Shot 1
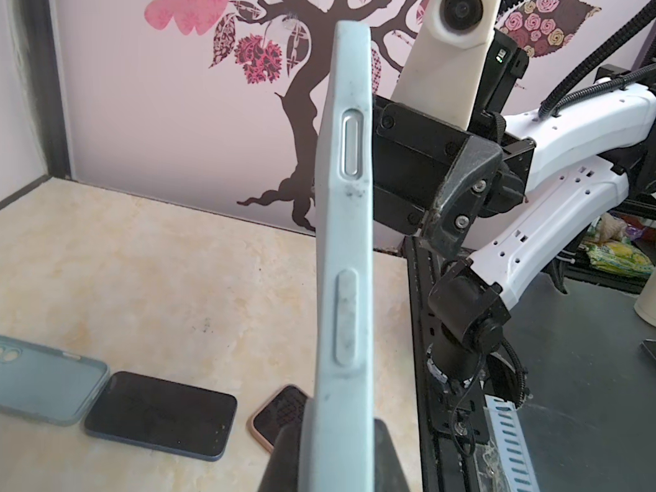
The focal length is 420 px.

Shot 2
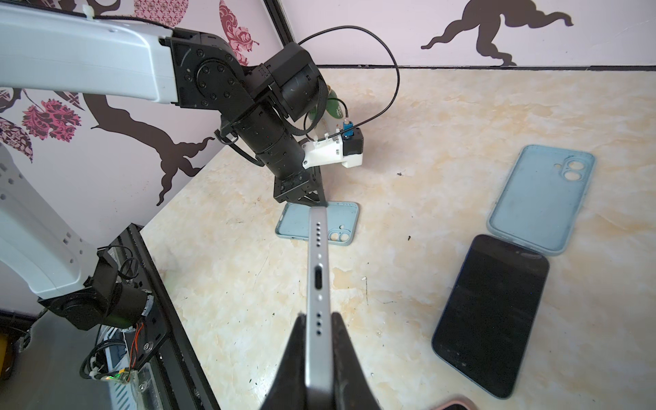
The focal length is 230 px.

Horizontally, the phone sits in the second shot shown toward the right.
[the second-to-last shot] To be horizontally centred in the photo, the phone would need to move right.
